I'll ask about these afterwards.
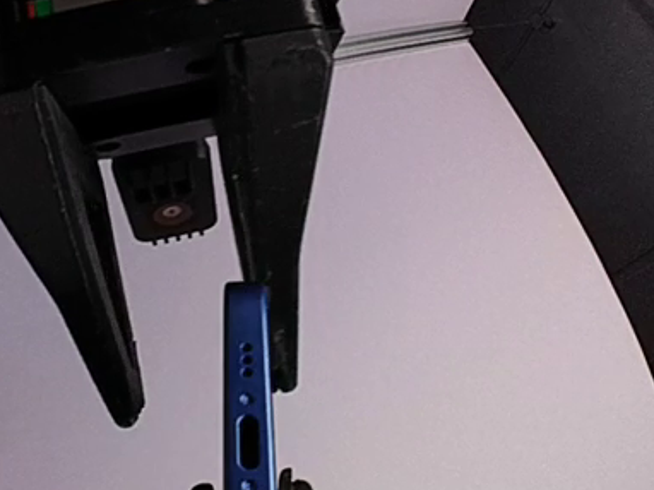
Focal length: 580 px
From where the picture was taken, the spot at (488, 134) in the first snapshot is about 92 cm away.
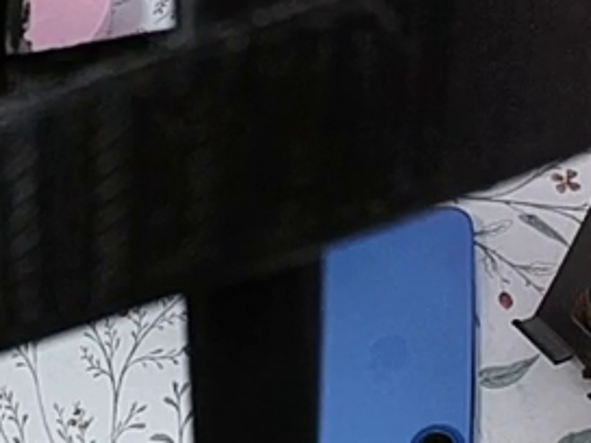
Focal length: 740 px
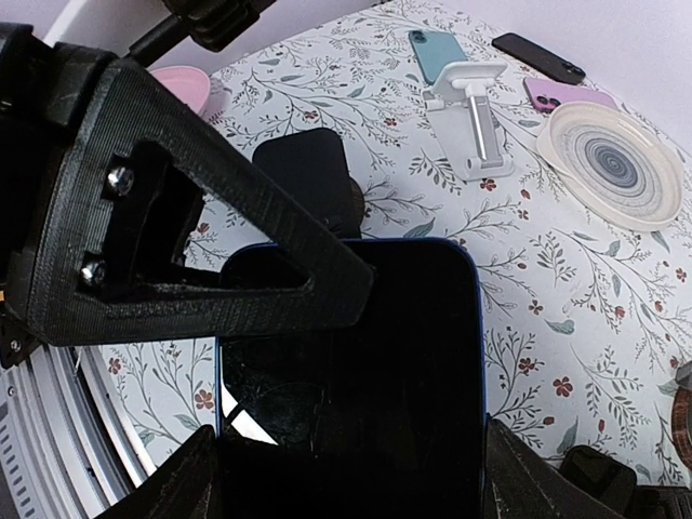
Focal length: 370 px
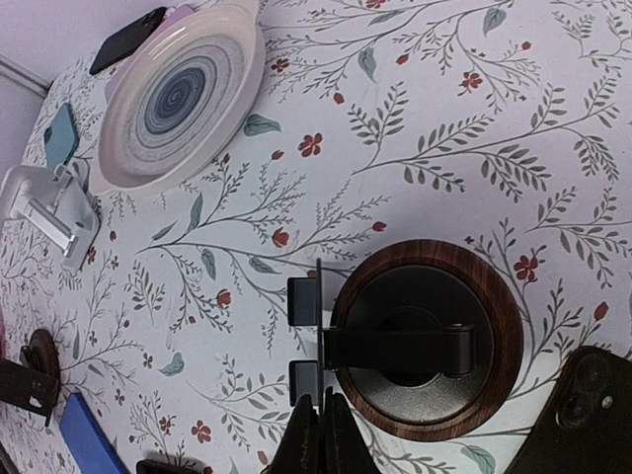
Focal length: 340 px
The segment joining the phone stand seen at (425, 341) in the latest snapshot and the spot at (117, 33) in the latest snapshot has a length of 54 cm.
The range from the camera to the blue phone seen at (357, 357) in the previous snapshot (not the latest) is 9 cm.
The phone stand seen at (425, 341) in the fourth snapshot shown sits 12 cm from the camera.
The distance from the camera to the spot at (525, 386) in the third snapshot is 24 cm.
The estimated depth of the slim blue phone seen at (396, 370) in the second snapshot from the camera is 29 cm.
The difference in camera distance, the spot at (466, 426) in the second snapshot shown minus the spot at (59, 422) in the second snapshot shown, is -6 cm.
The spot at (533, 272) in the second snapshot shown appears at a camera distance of 31 cm.
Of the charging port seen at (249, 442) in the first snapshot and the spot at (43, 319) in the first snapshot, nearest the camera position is the charging port seen at (249, 442) in the first snapshot.
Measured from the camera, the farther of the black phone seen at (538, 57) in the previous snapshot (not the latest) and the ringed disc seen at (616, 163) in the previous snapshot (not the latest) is the black phone.
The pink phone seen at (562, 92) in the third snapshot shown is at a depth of 40 cm.
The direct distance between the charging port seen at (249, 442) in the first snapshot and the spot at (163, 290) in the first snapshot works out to 66 cm.
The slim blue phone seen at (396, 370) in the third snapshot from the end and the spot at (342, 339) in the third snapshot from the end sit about 3 cm from each other.
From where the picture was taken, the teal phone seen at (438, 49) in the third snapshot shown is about 46 cm away.
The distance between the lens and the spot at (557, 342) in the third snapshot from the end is 27 cm.
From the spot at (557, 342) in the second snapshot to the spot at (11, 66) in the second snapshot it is 23 cm.
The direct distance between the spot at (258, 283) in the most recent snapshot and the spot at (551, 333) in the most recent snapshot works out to 16 cm.
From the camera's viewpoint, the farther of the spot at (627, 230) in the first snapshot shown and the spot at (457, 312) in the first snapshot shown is the spot at (627, 230) in the first snapshot shown.
